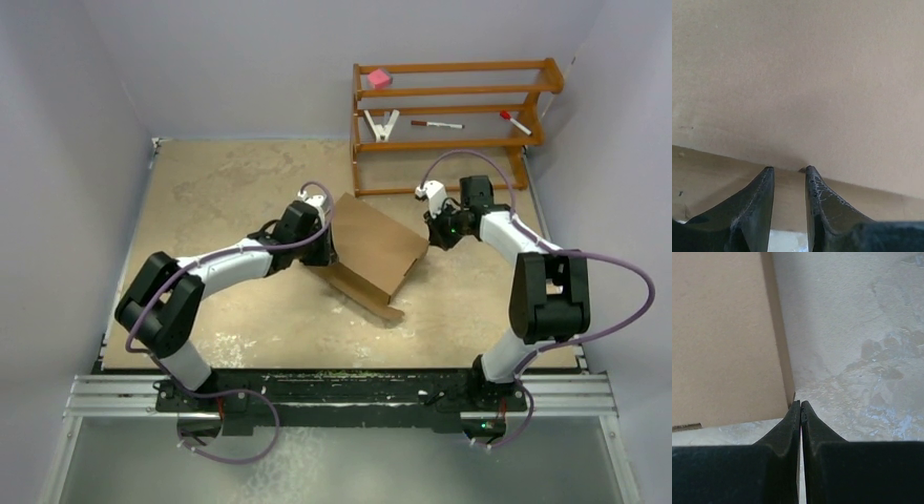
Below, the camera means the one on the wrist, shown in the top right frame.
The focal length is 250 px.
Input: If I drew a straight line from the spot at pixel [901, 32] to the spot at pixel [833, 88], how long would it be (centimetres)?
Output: ~6.8 cm.
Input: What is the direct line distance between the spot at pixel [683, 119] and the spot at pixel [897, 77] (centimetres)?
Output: ~14.2 cm.
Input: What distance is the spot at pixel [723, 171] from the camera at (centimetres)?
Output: ~17.5 cm.
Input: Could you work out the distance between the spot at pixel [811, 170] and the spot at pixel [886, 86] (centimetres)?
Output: ~8.5 cm.
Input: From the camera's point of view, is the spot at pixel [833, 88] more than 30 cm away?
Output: No.
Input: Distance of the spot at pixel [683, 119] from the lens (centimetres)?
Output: ~12.9 cm.
